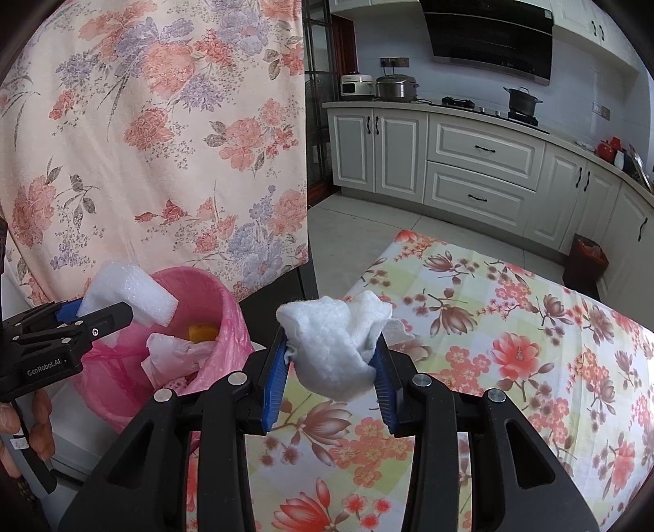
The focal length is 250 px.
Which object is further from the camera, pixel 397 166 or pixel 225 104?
pixel 397 166

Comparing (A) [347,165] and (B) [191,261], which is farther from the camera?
(A) [347,165]

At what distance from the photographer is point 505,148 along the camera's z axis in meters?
1.048

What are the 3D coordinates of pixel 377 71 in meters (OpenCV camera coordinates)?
(0.420, -1.688, 1.621)

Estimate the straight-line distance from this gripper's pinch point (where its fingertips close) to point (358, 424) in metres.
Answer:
0.150

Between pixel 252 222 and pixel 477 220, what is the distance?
145.3cm

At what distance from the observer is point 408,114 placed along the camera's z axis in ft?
4.256

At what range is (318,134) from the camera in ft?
6.185

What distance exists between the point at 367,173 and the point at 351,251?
69.1cm

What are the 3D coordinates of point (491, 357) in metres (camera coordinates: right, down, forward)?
(0.199, 0.106, 0.248)

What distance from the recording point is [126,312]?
0.460 ft

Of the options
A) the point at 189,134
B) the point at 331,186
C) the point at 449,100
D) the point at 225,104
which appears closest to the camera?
the point at 189,134

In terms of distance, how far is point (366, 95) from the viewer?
155.7cm

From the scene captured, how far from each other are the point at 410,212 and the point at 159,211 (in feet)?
5.496

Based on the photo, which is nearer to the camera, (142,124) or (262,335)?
(142,124)

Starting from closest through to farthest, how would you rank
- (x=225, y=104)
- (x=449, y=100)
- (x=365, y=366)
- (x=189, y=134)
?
(x=365, y=366) < (x=189, y=134) < (x=225, y=104) < (x=449, y=100)

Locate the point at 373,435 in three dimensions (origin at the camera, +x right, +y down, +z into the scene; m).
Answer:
(0.044, 0.161, 0.207)

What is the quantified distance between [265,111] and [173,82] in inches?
8.68

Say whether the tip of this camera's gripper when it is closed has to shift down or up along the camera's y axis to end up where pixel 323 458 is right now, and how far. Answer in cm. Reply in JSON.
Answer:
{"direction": "down", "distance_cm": 14.4}

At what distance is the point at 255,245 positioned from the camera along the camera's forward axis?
0.570 meters

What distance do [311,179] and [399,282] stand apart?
6.110 ft

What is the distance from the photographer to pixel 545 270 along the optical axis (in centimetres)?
115.5

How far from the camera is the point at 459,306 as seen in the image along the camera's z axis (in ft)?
1.039

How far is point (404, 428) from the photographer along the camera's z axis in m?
0.062

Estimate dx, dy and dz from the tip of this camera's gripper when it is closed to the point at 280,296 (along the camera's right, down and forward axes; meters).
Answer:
(-0.144, 0.040, 0.615)

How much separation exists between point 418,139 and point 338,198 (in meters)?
0.840

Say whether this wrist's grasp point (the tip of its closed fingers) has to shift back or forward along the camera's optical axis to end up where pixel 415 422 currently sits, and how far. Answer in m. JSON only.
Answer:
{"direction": "back", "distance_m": 0.068}
